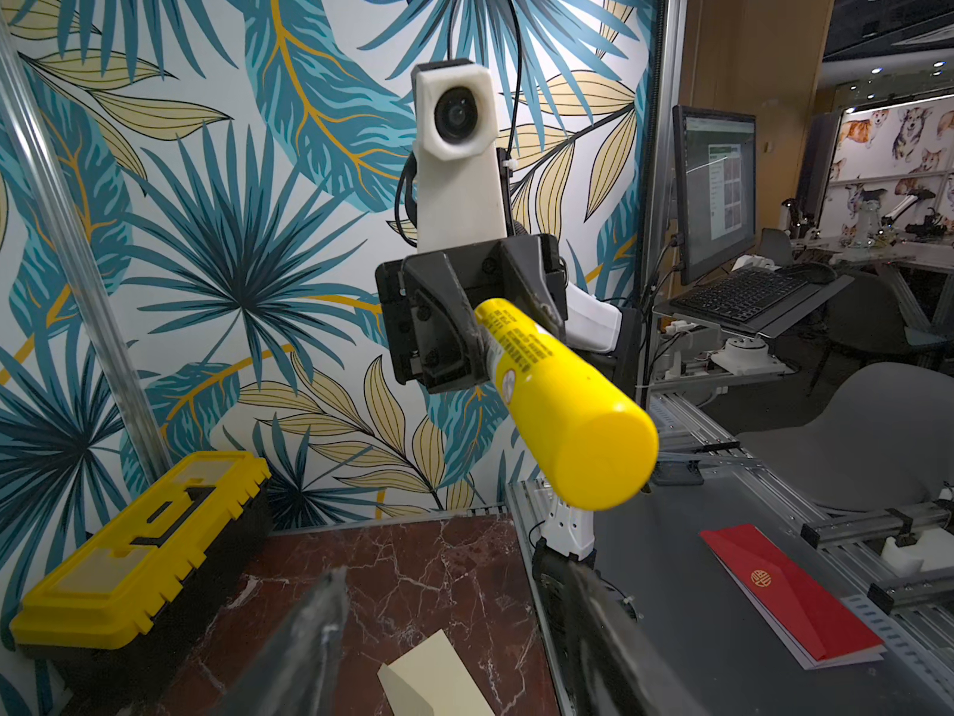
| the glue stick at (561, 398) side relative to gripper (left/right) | right |
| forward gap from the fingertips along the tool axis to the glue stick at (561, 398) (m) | 0.012 |
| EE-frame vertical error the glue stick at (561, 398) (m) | 0.041 up |
